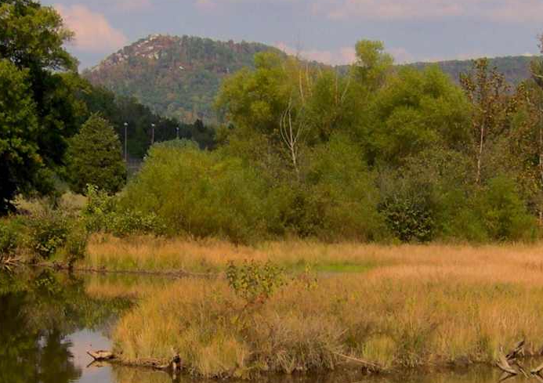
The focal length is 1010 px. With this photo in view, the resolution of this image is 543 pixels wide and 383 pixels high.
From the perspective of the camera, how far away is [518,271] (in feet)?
96.5

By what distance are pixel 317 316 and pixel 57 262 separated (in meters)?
22.5

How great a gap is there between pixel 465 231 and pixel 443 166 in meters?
5.01

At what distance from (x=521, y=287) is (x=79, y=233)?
19156mm

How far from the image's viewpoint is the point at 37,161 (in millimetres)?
47413

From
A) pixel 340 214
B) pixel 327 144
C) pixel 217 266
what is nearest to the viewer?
pixel 217 266

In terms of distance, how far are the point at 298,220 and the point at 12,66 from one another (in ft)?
47.0

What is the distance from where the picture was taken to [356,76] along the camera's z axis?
209 feet

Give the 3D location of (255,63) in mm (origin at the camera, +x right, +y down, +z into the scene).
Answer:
(-979, -7890, 62777)

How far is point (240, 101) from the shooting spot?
61.8 metres

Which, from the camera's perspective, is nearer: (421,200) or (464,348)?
(464,348)

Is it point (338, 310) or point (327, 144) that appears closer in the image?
point (338, 310)

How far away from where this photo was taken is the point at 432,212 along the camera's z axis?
44278 millimetres

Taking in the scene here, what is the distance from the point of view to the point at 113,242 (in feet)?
128

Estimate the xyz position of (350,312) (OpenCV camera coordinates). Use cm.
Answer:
(148, 227, 1908)

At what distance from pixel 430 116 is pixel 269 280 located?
129 ft

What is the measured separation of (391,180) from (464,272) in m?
19.4

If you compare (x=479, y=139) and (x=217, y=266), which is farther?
(x=479, y=139)

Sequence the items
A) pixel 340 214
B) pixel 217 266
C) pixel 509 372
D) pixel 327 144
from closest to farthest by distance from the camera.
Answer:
pixel 509 372 < pixel 217 266 < pixel 340 214 < pixel 327 144

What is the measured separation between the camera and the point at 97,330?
23.5 metres

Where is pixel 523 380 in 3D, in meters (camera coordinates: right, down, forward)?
(4.55, 3.42, 18.51)

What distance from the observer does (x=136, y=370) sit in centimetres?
1834

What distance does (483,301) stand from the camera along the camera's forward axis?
21.8 meters
